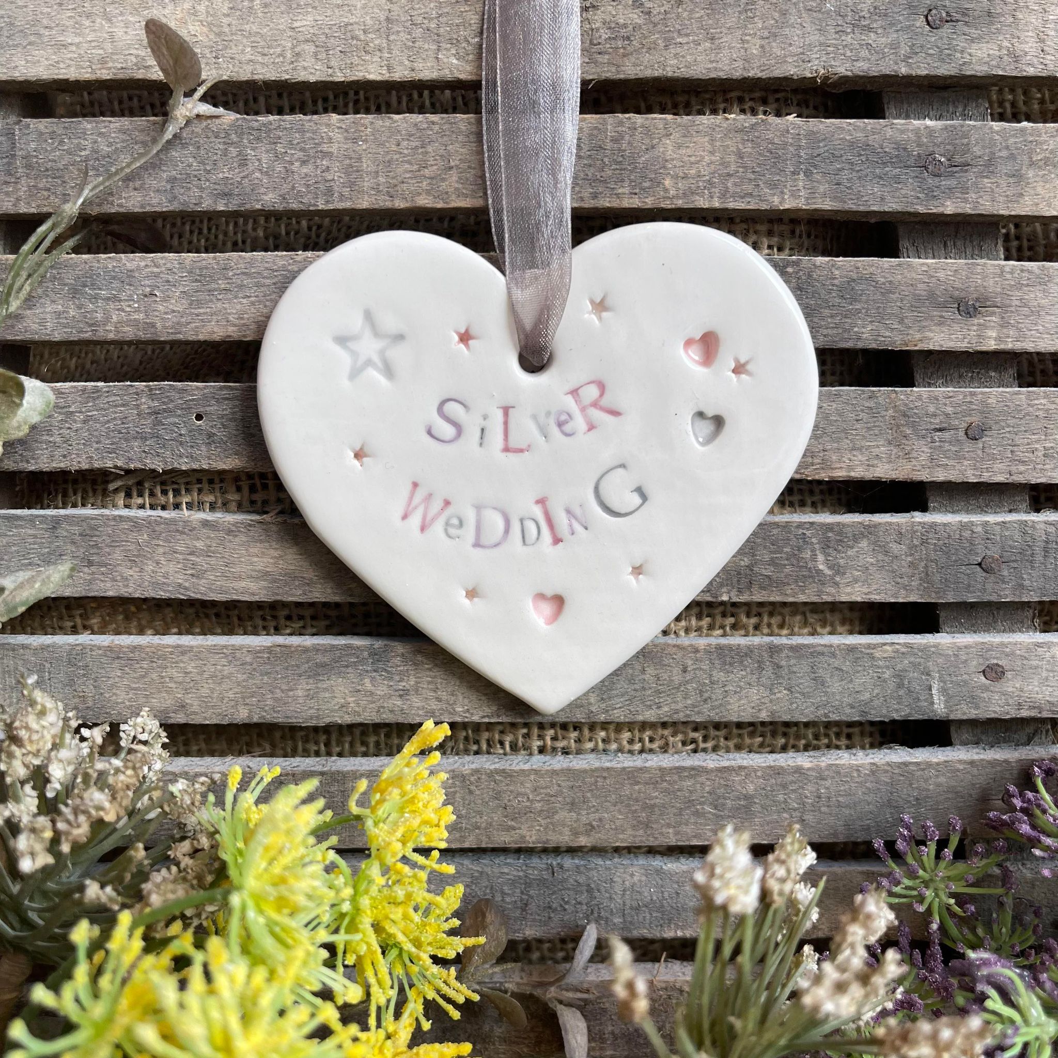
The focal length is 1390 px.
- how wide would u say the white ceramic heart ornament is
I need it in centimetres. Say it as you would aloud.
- Nine centimetres.
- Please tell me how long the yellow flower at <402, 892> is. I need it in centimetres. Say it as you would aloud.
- Four centimetres.
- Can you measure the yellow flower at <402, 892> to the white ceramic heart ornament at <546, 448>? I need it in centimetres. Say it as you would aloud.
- Eight centimetres.
